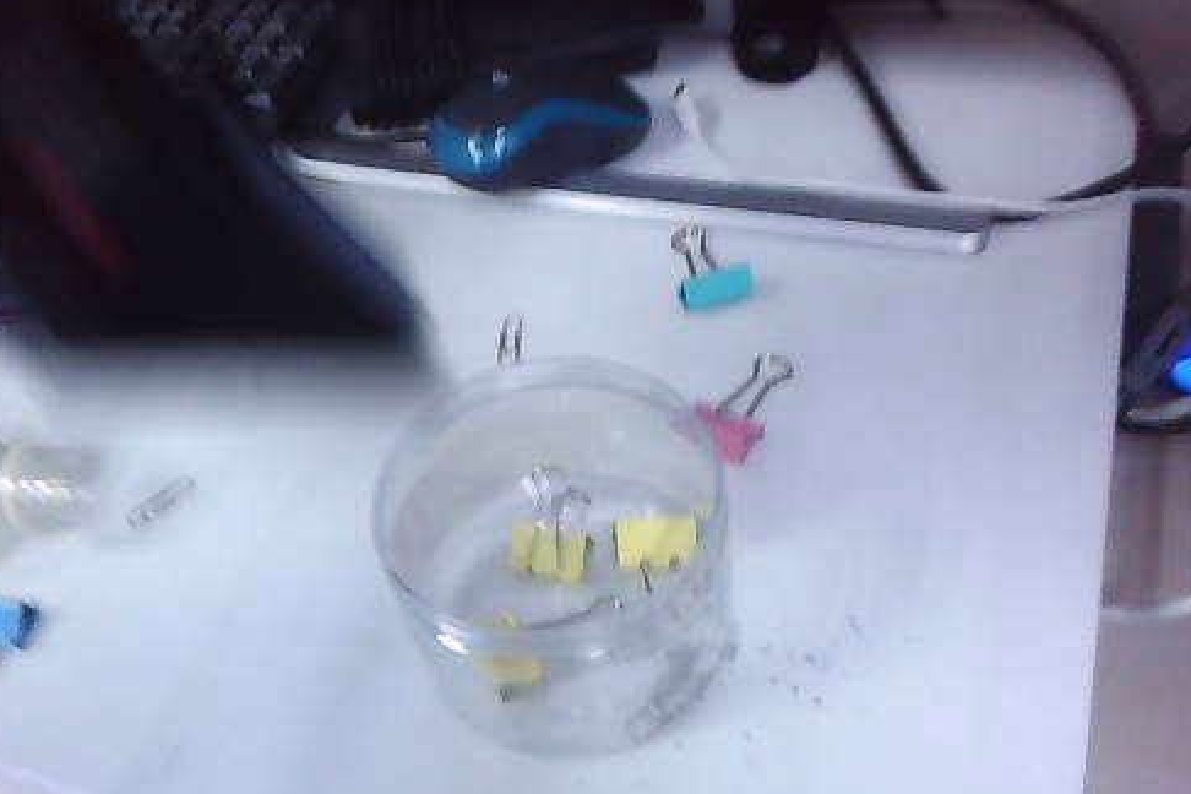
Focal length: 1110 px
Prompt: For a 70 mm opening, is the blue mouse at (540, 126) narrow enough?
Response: Yes.

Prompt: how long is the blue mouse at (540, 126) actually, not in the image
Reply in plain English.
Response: It's about 96 mm long.

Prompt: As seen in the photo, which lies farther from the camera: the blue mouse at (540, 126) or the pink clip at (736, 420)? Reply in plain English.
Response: The more distant is the blue mouse.

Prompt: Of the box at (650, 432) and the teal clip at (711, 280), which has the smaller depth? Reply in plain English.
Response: It looks like the box is nearer.

